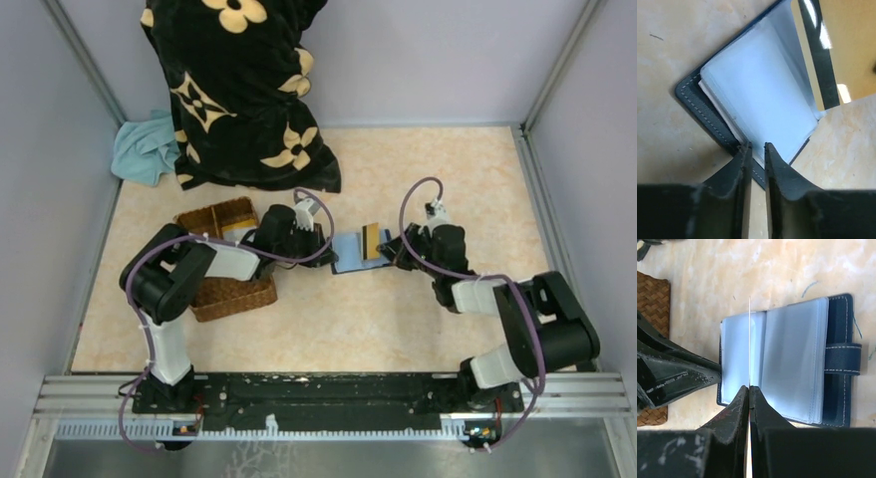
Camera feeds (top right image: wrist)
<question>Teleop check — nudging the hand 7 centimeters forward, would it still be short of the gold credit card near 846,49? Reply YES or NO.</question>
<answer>NO</answer>
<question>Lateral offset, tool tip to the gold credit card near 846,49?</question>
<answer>right by 62 millimeters</answer>
